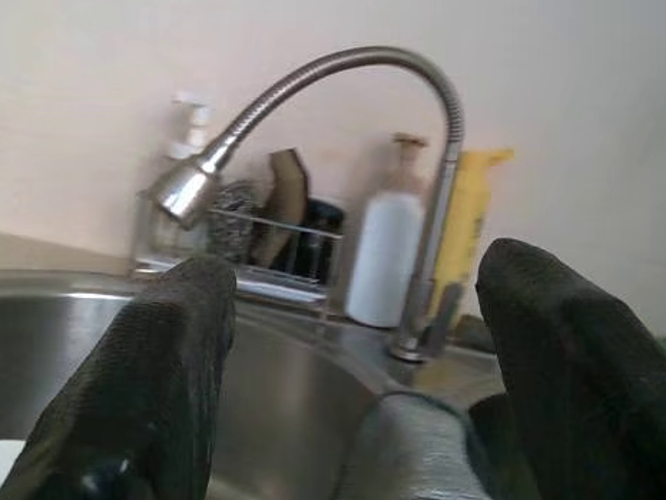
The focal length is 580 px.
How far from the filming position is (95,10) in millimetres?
580

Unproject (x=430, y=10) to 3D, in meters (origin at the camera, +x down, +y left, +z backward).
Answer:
(-0.241, -0.098, -0.579)

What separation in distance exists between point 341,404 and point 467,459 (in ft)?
0.44

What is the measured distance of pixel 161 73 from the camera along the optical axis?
58.9cm

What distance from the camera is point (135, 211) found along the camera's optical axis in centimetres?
61.4

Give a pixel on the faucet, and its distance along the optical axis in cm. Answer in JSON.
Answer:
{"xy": [320, 72], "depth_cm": 41.1}

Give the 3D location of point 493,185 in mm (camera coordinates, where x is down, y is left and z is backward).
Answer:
(-67, -165, -604)

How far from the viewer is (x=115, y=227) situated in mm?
616

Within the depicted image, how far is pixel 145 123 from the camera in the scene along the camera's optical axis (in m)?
0.60

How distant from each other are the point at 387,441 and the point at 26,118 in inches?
19.59

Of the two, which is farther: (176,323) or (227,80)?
(227,80)

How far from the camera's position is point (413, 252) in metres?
0.56

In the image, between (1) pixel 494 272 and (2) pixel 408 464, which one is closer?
(1) pixel 494 272

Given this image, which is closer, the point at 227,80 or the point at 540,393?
the point at 540,393

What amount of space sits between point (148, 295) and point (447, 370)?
1.512 feet

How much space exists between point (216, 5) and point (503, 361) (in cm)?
57.5

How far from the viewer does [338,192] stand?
1.996 feet

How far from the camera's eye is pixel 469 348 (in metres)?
0.57
